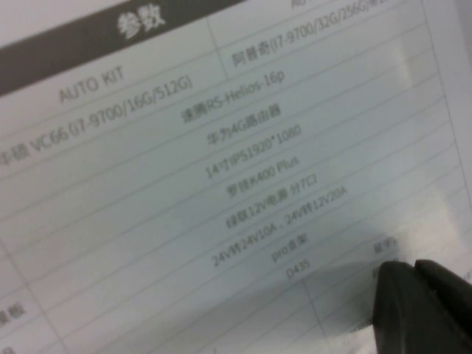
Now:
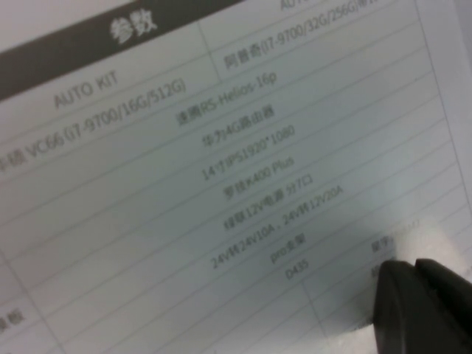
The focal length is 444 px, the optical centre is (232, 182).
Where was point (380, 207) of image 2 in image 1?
[384, 207]
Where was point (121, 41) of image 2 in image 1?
[128, 36]
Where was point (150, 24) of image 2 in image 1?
[158, 20]
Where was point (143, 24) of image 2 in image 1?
[151, 19]
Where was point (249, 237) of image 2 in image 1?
[254, 236]
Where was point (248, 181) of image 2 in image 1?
[252, 179]
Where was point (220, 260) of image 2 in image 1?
[221, 258]
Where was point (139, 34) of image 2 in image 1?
[146, 29]
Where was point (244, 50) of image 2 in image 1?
[253, 48]
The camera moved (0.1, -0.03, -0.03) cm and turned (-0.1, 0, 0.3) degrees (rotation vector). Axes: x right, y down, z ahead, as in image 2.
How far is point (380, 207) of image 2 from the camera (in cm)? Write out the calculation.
Match in image 1: (384, 207)
Lens distortion: small
Corrected for the turn = (384, 207) rotated by (0.1, 0, -0.3) degrees = (384, 205)
Disparity in x = 384 − 380 = 4 px, too small to triangulate
Depth ≈ 11.3 cm
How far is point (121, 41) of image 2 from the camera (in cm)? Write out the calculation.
Match in image 1: (128, 36)
Lens distortion: small
Corrected for the turn = (128, 36) rotated by (0.1, 0, -0.3) degrees = (127, 36)
Disparity in x = 127 − 121 = 6 px, too small to triangulate
Depth ≈ 8.8 cm
